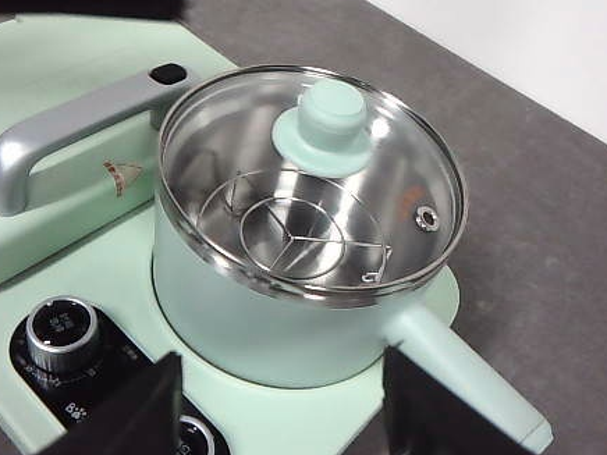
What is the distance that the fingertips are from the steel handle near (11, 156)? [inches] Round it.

9 inches

